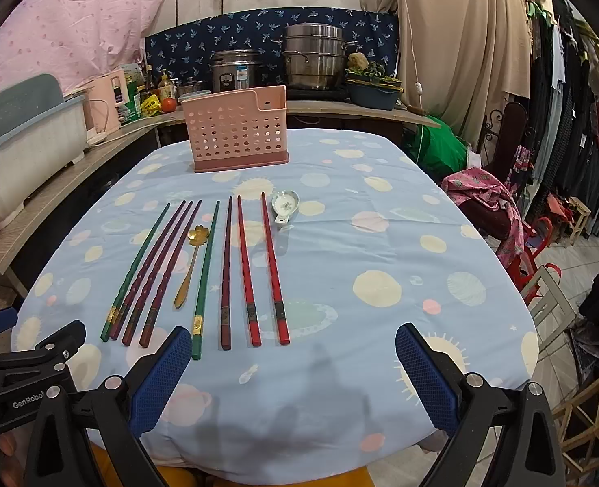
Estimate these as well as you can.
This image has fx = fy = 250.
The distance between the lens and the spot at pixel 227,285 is 9.2 inches.
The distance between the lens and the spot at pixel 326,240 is 11.2 inches.
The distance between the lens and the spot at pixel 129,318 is 7.7 inches.
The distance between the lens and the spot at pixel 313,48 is 32.1 inches.
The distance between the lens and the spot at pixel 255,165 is 17.8 inches.
